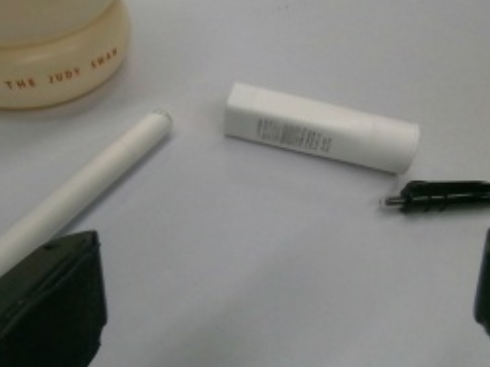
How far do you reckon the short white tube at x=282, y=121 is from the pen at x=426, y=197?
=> 2.9 inches
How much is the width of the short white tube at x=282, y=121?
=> 0.9 inches
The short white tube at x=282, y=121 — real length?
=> 3.5 inches
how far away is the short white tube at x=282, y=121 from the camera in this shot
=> 7.6 inches
